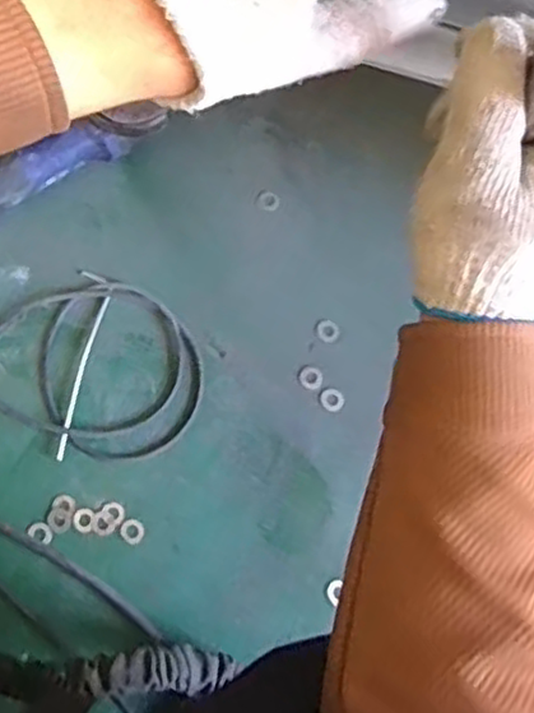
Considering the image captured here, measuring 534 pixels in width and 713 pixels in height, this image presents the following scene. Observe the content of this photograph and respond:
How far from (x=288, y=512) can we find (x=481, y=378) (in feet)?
1.579

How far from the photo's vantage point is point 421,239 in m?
0.364

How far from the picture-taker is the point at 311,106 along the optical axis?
0.913 m

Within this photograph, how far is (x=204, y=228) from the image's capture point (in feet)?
2.868

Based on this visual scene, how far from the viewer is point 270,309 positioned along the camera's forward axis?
87.1 centimetres

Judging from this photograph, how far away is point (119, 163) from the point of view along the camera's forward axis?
85.8 centimetres

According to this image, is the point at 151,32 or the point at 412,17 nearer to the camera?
the point at 151,32

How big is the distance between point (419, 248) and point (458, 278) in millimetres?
21

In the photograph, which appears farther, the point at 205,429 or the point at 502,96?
the point at 205,429

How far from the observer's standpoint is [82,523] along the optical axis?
0.801 m

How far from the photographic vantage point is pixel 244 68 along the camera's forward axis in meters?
0.303

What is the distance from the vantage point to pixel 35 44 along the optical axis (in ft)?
0.848

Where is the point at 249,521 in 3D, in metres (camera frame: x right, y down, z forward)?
(-0.022, 0.162, 0.819)

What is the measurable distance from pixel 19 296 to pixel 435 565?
0.600m

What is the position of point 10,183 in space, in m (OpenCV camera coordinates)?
(-0.280, -0.189, 0.807)

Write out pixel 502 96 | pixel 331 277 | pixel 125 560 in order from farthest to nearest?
pixel 331 277 → pixel 125 560 → pixel 502 96

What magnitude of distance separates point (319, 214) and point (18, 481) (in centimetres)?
44.0

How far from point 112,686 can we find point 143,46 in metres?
0.589

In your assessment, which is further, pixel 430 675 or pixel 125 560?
pixel 125 560

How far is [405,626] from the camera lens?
0.383m

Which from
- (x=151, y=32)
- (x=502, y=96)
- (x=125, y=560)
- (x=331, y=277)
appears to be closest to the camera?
(x=151, y=32)

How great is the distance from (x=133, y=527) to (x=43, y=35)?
619mm

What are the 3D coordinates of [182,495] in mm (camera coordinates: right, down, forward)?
(-89, 140, 819)
